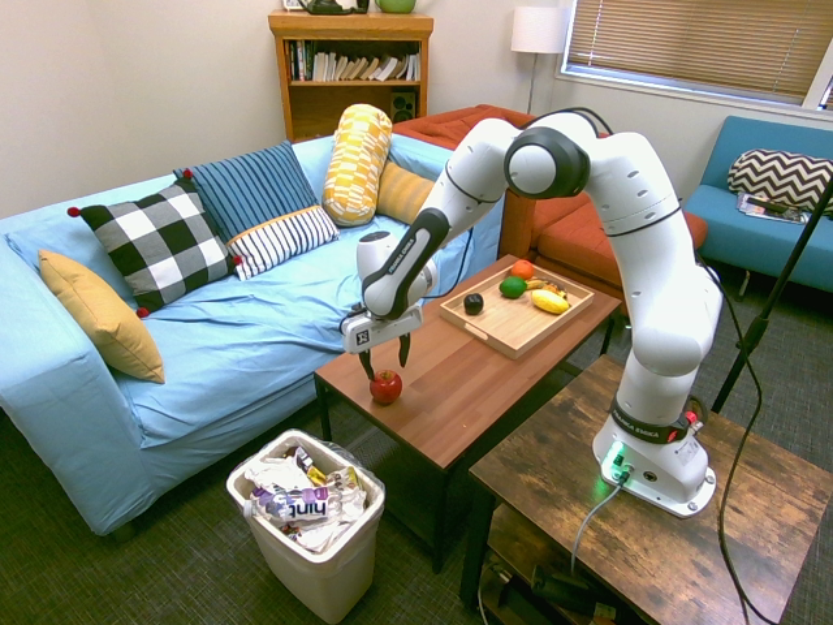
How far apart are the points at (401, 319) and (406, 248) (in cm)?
29.8
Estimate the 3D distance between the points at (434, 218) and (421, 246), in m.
0.057
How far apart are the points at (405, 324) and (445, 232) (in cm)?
35.7
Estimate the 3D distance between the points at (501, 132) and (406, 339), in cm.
56.0
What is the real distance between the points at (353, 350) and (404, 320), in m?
0.140
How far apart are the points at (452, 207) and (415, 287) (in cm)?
18.8
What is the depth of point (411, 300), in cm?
100.9
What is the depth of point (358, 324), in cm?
113.0
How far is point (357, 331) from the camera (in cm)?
113.4
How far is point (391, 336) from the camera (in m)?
1.194
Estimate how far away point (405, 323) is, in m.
1.206
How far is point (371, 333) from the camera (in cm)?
115.9
